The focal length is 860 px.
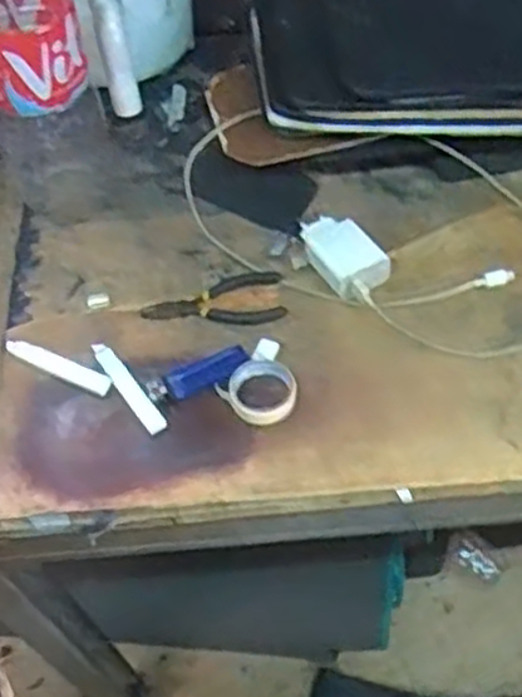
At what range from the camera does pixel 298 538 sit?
2.185ft

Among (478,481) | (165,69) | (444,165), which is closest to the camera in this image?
(478,481)

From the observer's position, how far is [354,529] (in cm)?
66.8

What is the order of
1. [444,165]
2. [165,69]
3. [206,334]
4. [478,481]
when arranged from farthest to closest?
[165,69] > [444,165] > [206,334] > [478,481]

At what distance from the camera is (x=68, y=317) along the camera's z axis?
0.70 metres

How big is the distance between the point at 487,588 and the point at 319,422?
841mm

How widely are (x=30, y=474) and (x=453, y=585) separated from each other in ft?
2.97

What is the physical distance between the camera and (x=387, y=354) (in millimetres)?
662

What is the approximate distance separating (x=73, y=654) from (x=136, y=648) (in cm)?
45.4

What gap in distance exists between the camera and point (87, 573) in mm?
1212

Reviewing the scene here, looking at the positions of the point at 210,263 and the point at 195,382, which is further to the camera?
the point at 210,263

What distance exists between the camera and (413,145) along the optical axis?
0.74m

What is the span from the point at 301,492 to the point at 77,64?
352 millimetres

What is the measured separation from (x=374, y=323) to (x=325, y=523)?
0.16 meters

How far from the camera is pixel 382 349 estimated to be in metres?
0.67

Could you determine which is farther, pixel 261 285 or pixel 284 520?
pixel 261 285

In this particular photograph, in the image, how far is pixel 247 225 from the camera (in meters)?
0.75

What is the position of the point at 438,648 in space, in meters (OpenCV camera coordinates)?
(0.268, 0.453, 1.295)

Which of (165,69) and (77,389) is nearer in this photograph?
(77,389)

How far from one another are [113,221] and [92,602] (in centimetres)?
68.4

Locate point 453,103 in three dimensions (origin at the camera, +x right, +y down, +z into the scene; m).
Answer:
(0.154, -0.195, 0.699)

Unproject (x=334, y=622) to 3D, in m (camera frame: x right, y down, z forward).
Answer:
(0.106, 0.396, 1.239)

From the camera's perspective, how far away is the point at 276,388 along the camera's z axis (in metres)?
0.65
